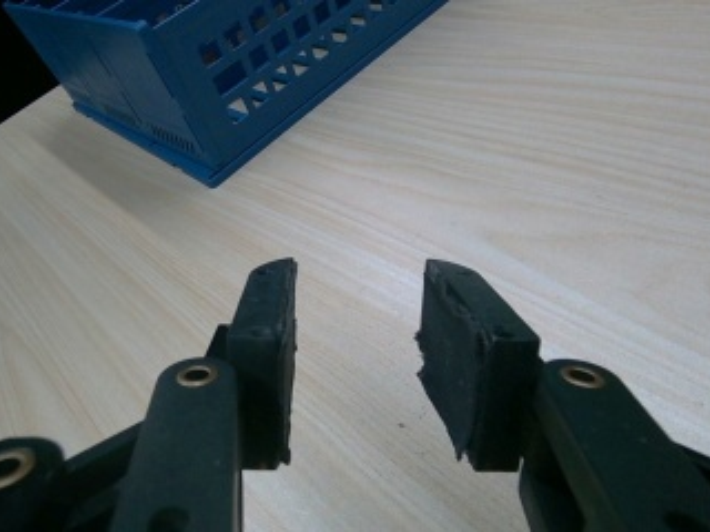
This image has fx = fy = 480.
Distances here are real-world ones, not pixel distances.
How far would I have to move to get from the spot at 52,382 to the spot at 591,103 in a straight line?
About 29.0 centimetres, straight-line.

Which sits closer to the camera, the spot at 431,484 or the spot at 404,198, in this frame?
It looks like the spot at 431,484 is nearer.

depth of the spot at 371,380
It's roughly 17.5 centimetres from the lens.

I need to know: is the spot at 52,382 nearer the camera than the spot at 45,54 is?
yes

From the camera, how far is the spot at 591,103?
Maybe 24.5 centimetres.

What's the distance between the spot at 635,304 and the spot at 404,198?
approx 10.5 centimetres

